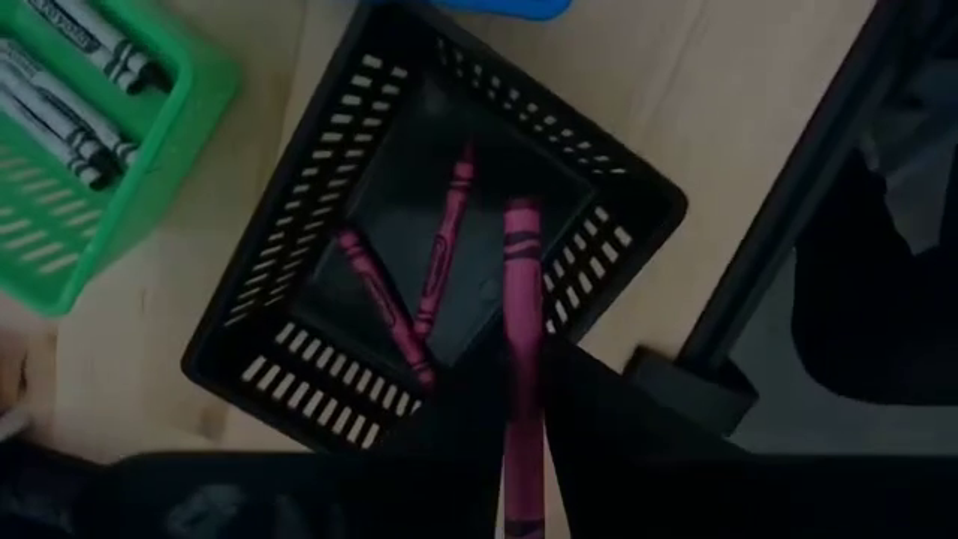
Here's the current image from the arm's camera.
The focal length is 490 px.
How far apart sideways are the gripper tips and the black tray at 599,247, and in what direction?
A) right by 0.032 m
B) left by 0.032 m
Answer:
A
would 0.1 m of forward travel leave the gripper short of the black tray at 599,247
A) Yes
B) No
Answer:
B
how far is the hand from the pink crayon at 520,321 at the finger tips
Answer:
0.014 m
